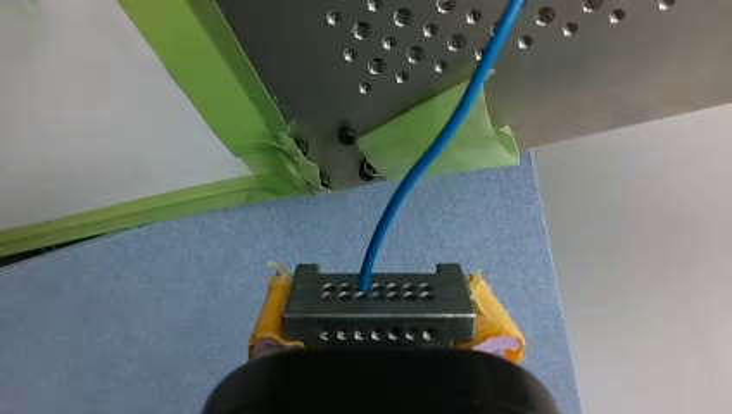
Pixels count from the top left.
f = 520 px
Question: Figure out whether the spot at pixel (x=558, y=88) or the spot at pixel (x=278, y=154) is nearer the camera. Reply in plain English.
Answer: The spot at pixel (x=558, y=88).

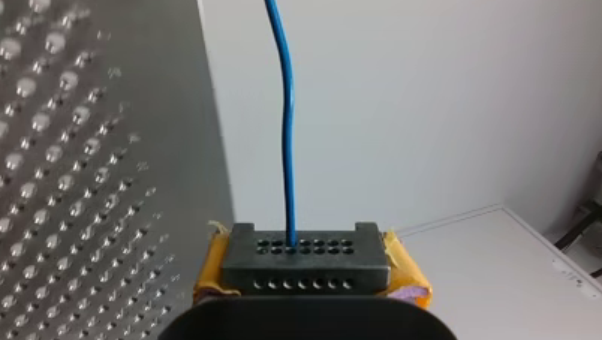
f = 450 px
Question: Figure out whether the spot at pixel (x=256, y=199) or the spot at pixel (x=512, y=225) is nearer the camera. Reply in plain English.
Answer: The spot at pixel (x=256, y=199).

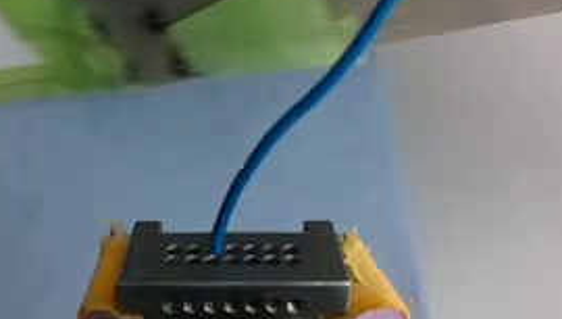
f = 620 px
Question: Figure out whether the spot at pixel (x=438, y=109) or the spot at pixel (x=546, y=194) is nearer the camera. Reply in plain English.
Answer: The spot at pixel (x=438, y=109).

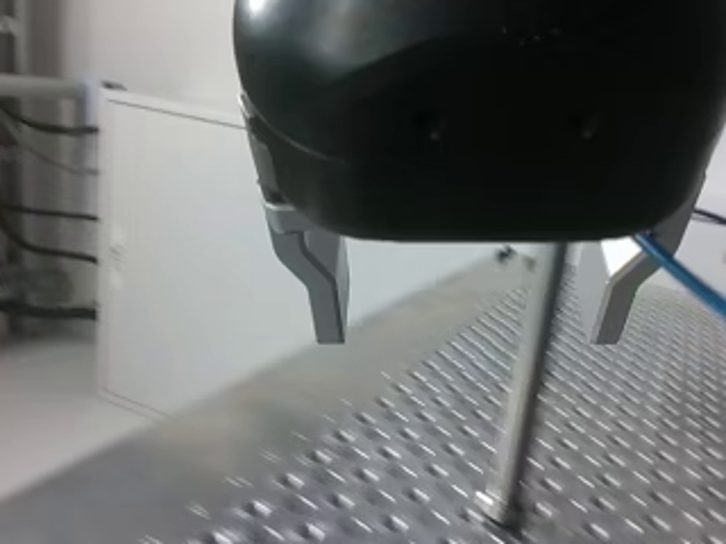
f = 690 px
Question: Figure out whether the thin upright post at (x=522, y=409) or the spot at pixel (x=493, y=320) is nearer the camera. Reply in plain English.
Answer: The thin upright post at (x=522, y=409).

